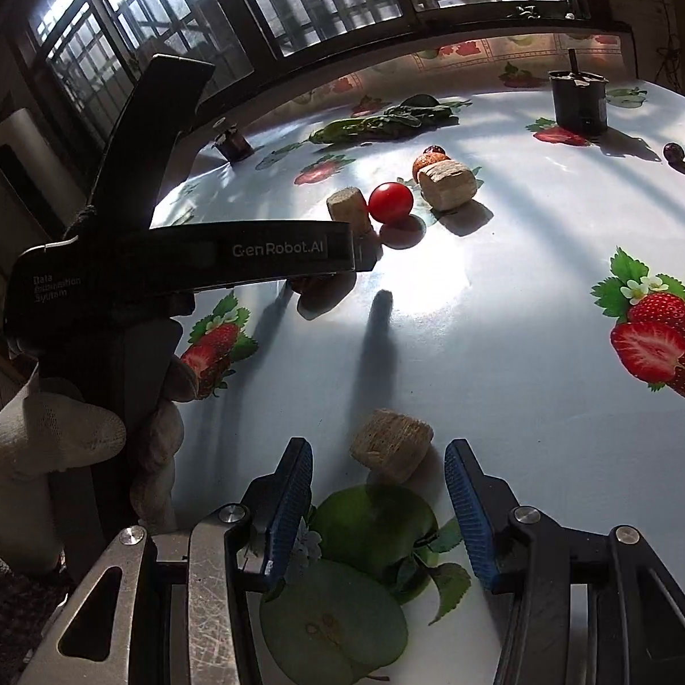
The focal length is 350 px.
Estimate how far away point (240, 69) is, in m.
1.093
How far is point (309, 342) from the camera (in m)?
0.191
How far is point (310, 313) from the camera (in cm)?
20.6
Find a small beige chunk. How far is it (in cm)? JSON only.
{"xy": [391, 444], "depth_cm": 11.8}
